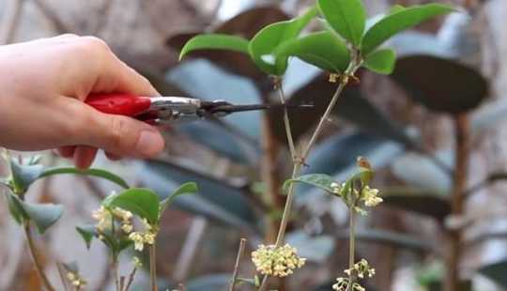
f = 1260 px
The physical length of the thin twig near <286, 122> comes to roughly 5.2 cm.
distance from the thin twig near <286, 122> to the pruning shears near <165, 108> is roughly 7.9 cm
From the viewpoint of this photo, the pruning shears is 81.1 cm away.
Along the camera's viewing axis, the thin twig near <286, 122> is 81.3 cm out.
